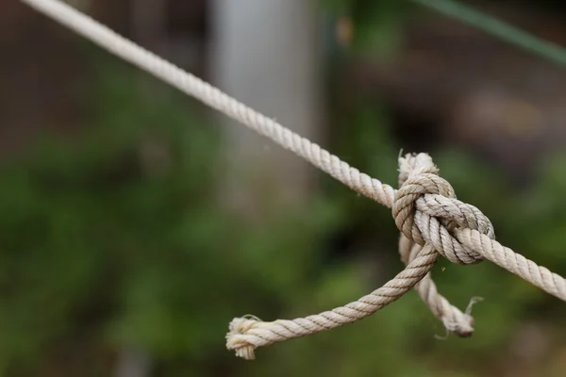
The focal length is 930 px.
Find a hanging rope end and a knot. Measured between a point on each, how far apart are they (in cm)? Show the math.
Hanging rope end: at (241, 336), depth ≈ 31.8 cm
Knot: at (435, 210), depth ≈ 31.0 cm
Difference across the image ≈ 7.9 cm
Depth difference = 31.8 − 31.0 = 0.8 cm
Total distance = √(difference across the image² + depth difference²) = √(7.9² + 0.8²) = 7.9 cm
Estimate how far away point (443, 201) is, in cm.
31.1
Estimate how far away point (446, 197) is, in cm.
31.6
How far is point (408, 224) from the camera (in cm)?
31.9
